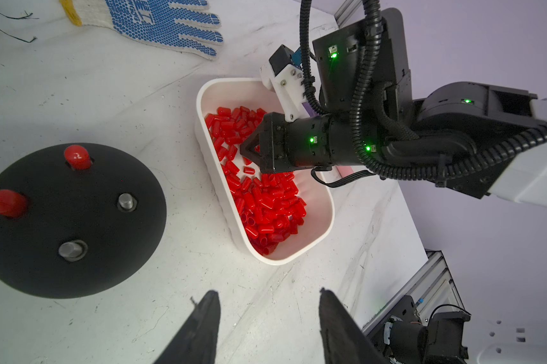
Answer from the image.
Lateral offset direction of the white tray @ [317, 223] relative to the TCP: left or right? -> Right, no doubt.
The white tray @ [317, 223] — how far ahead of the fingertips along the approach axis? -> Approximately 21.3 cm.
